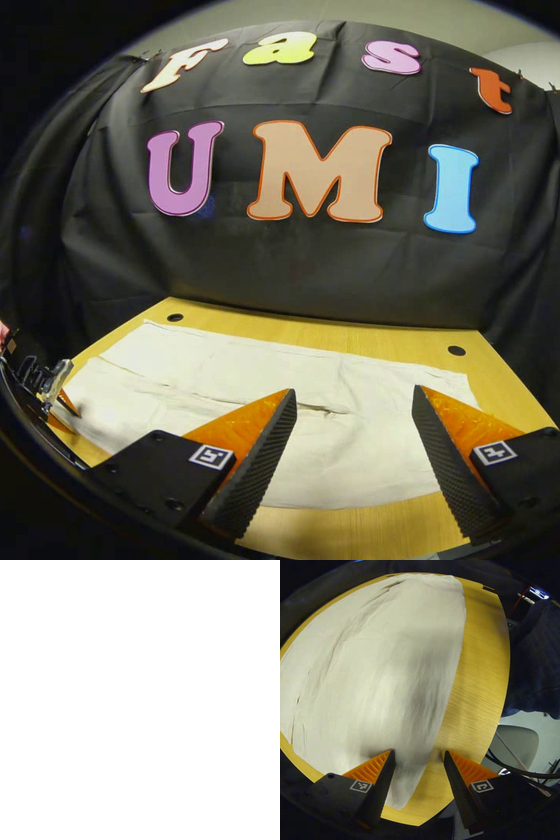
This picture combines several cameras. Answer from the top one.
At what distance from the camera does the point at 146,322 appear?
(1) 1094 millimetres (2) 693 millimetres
2
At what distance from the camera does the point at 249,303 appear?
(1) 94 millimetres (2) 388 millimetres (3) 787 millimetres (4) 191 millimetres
3
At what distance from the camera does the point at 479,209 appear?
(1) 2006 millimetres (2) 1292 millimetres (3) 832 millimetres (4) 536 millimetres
4
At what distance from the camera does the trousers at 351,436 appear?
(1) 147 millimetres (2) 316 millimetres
2
